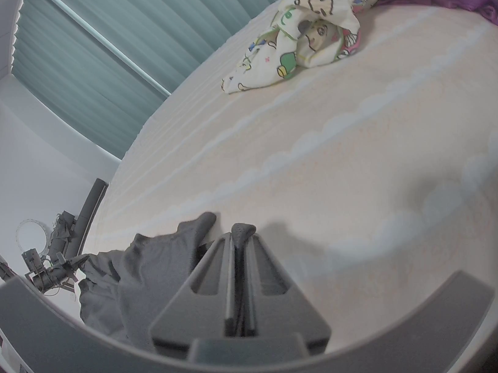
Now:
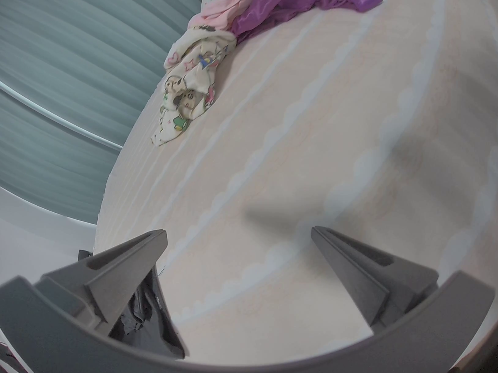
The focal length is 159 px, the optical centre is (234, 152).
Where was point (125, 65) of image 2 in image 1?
[199, 14]
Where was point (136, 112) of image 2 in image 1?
[196, 64]
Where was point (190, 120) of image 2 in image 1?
[303, 67]
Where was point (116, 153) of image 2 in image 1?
[163, 98]
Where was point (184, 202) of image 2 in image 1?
[285, 193]
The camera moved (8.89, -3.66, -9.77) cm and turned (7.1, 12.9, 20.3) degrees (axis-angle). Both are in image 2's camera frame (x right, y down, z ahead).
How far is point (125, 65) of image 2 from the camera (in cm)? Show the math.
In image 1: (199, 14)
Lens distortion: too large to triangulate
Estimated depth ≈ 111.9 cm
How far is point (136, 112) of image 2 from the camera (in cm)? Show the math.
In image 1: (196, 64)
Lens distortion: too large to triangulate
Estimated depth ≈ 138.7 cm
